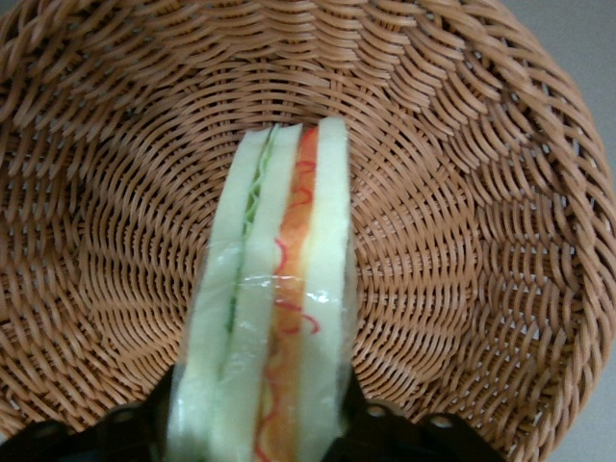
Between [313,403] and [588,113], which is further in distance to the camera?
[588,113]

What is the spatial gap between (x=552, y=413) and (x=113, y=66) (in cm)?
24.3

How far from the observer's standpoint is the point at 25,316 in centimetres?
19.0

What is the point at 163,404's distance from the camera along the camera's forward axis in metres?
0.120

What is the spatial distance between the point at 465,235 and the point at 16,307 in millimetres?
227

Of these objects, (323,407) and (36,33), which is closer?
(323,407)

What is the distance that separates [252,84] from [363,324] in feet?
0.444

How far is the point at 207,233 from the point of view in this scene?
198 millimetres

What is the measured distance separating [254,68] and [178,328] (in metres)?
0.144

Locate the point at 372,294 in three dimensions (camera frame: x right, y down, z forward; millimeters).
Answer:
(32, 31, 198)

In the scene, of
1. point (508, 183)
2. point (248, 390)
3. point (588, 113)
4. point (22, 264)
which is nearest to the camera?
point (248, 390)

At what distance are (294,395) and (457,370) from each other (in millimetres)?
128

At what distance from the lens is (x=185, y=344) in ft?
0.380

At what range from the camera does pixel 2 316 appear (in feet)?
0.597

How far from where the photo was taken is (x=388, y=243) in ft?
0.628

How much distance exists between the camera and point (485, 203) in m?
0.177

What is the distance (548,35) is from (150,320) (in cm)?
25.0

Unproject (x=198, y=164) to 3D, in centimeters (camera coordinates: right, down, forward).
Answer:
(-5.7, -3.6, 19.0)

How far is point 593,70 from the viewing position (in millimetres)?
177

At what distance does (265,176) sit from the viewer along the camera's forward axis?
14.6 cm

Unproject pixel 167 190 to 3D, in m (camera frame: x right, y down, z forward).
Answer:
(-0.074, -0.024, 0.192)

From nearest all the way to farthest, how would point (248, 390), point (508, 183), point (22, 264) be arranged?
point (248, 390)
point (508, 183)
point (22, 264)

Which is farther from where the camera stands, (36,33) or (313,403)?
(36,33)
